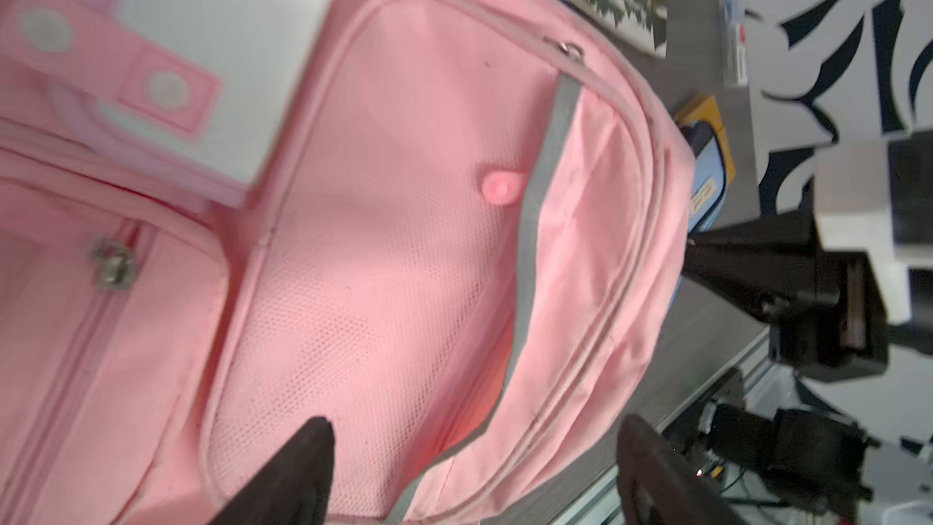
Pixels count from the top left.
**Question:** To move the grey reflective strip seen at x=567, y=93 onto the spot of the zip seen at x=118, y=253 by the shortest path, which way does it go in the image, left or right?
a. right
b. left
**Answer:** b. left

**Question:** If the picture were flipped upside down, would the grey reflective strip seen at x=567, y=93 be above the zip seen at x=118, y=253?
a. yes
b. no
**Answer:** b. no

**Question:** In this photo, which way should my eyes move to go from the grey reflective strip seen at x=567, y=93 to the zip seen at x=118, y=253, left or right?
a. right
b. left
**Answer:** b. left

